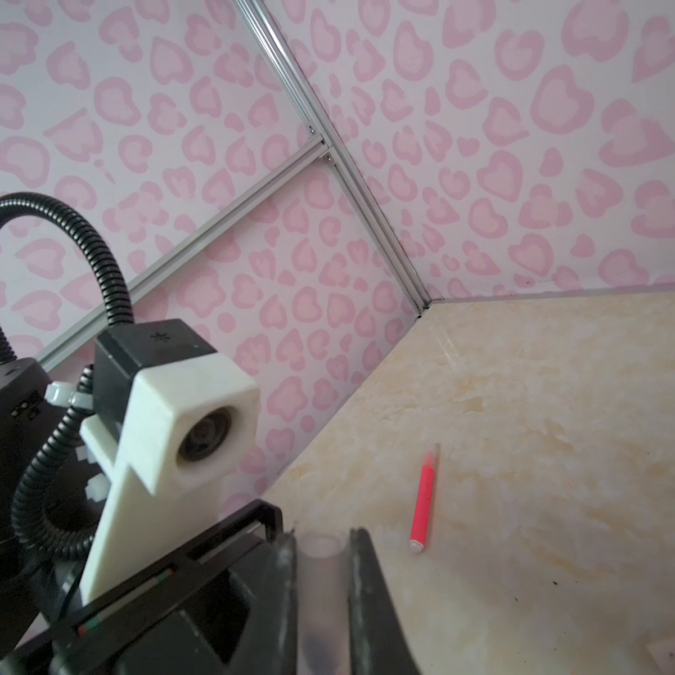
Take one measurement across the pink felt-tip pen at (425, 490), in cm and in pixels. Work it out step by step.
Real span ≈ 12.3 cm
Endpoints: (416, 552), (431, 452)
Span in pixels = √((431 − 416)² + (552 − 452)²) = 101 px
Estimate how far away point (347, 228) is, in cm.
82.2
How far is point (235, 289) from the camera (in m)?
0.727
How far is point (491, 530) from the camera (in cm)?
37.5
